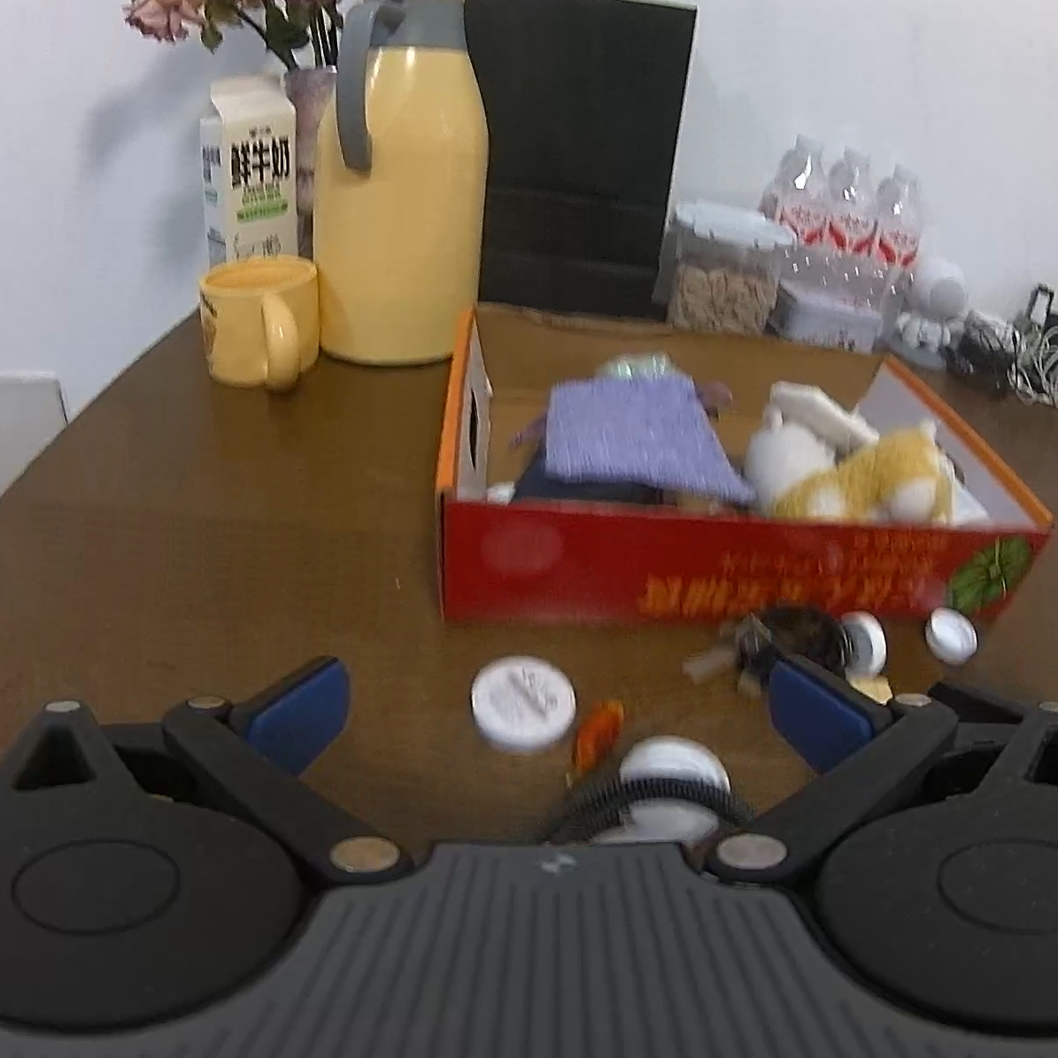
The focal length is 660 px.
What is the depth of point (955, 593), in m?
0.310
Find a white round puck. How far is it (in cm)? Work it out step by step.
Location: (522, 700)
Edges: (472, 704), (575, 704)
Span in the image = 575 - 472 = 103 px
Real span: about 4.1 cm
Distance from the camera = focal length * real span / span in the image = 660 * 4.1 / 103 = 26.3 cm
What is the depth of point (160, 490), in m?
0.344
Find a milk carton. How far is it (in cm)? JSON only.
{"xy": [247, 133], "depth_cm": 45.7}
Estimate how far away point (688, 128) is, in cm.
62.8
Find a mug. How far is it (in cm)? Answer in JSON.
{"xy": [257, 305], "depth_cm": 41.8}
